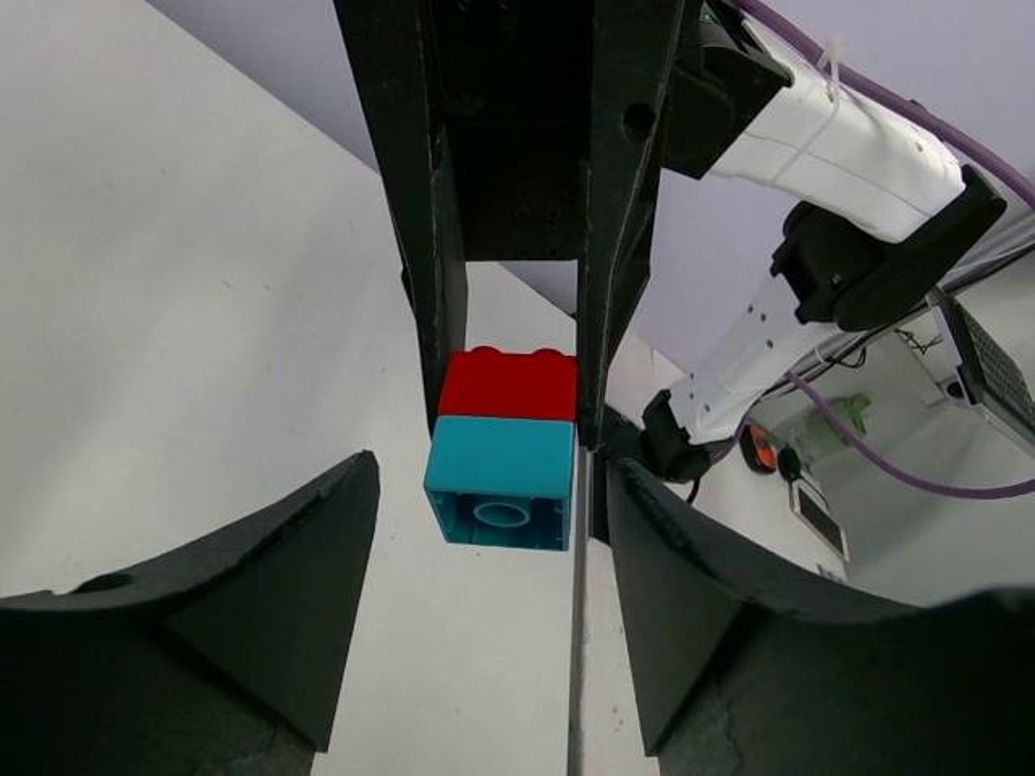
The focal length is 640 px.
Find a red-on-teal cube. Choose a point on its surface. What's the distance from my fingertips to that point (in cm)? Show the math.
Where the fingertips would meet: at (490, 467), depth ≈ 14.9 cm
Red-on-teal cube: at (497, 480), depth ≈ 13.5 cm
Ahead = object depth - fingertip depth = 13.5 - 14.9 = -1.4 cm
Right of the fingertips ≈ 0.2 cm
Down from the fingertips ≈ 0.1 cm
Distance = √(ahead² + right² + down²) = √((-1.4)² + 0.2² + 0.1²) = 1.4 cm
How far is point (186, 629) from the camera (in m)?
0.065
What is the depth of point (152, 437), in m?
0.419
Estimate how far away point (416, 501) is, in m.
0.537
